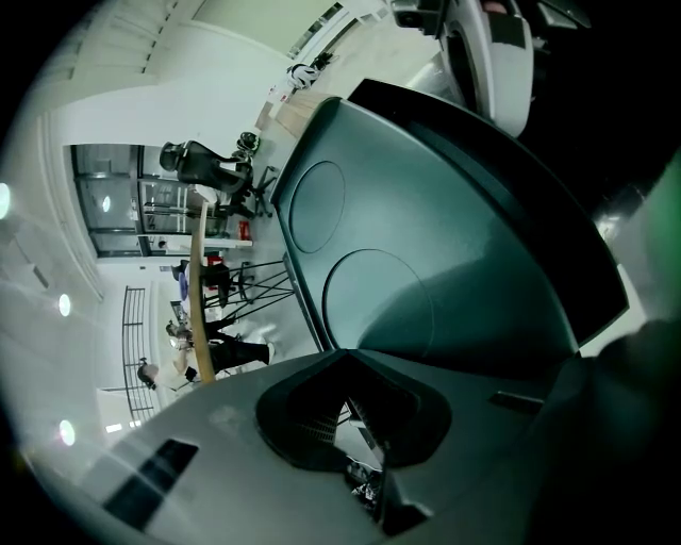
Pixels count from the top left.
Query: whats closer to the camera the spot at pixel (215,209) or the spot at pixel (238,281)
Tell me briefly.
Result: The closer one is the spot at pixel (215,209).
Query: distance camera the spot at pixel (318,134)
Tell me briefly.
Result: Somewhere near 0.13 m.
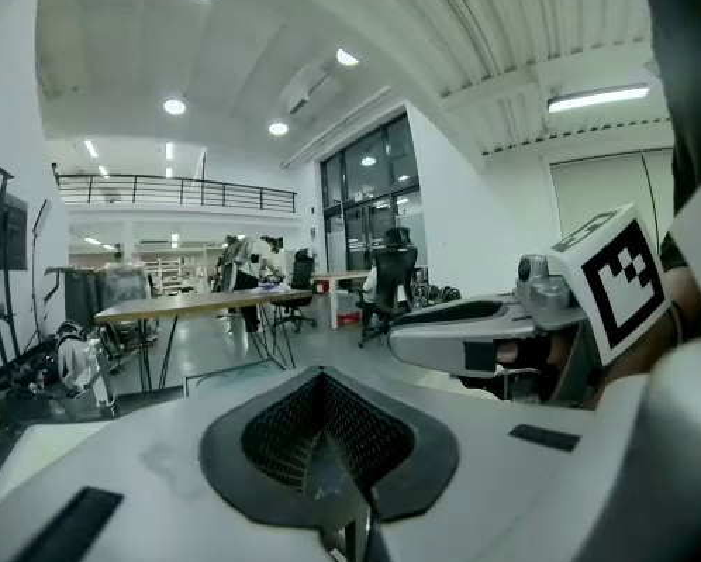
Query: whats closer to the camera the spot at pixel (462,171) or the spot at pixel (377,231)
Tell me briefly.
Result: The closer one is the spot at pixel (462,171).
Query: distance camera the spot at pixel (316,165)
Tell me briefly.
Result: Somewhere near 5.88 m.
